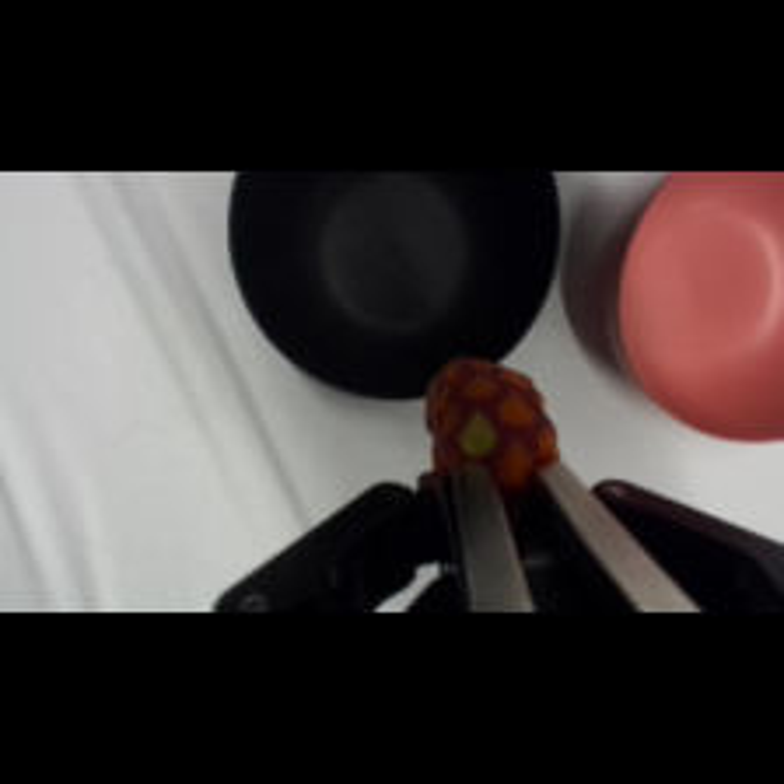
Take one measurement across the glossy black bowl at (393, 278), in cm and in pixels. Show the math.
Actual size ≈ 16.8 cm
Edges: (239, 285), (547, 285)
Apparent size = 547 − 239 = 308 px
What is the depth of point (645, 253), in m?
0.280
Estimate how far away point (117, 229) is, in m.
0.281
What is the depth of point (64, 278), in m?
0.287
